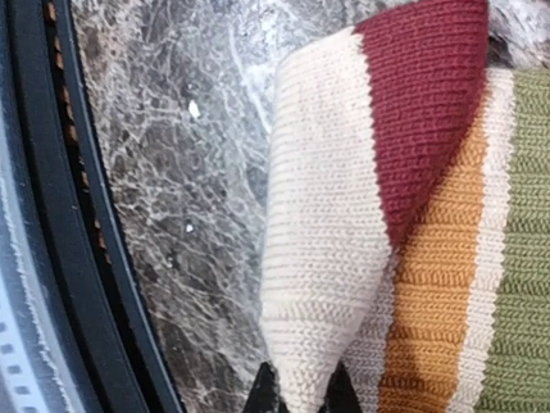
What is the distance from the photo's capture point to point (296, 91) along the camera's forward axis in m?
0.087

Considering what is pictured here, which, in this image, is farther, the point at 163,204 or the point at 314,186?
the point at 163,204

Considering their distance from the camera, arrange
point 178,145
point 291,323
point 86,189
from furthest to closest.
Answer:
point 86,189 → point 178,145 → point 291,323

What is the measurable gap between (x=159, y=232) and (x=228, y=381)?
0.050m

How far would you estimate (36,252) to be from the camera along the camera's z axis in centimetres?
16.4

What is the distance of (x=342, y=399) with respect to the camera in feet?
0.198

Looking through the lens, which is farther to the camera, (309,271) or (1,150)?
(1,150)

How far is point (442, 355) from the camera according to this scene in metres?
0.080

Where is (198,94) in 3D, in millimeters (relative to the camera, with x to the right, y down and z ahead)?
(-22, -32, 121)

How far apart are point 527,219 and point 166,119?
0.329ft

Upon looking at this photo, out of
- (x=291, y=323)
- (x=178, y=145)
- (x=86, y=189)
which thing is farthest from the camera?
(x=86, y=189)

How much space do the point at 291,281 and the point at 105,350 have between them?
0.105 meters

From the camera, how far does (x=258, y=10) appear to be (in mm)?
110

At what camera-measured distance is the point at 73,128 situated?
0.152 meters

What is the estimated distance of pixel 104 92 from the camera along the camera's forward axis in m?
0.139

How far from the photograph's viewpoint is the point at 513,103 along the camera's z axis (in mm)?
76

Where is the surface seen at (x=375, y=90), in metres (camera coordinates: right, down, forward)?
(0.019, -0.022, 0.079)

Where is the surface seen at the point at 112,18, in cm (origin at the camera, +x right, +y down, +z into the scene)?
(-5.7, -6.5, 13.6)

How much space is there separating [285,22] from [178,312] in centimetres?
8.9

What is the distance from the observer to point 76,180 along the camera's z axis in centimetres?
15.1

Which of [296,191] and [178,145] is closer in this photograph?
[296,191]

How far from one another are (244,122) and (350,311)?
61 mm
